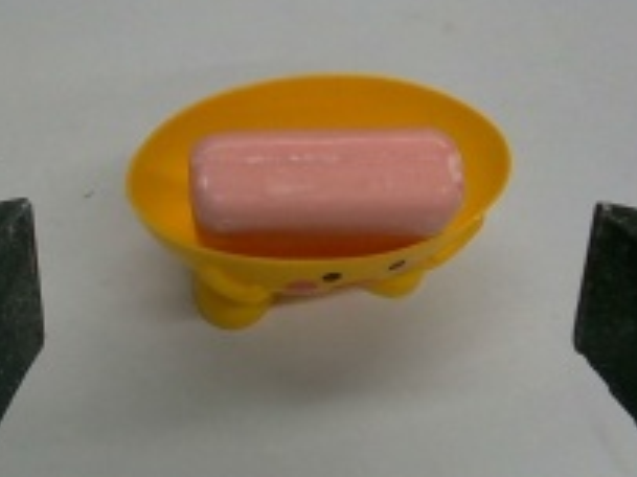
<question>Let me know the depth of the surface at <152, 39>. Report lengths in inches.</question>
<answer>Roughly 12.5 in.</answer>
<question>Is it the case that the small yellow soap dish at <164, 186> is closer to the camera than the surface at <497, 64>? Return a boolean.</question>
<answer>True</answer>
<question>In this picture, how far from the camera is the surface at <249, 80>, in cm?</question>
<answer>Roughly 31.3 cm.</answer>
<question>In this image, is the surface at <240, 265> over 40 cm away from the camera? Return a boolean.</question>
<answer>False</answer>
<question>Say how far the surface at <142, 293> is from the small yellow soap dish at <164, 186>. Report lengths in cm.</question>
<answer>Roughly 4.6 cm.</answer>
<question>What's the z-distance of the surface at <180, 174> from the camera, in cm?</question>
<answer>Roughly 22.3 cm.</answer>
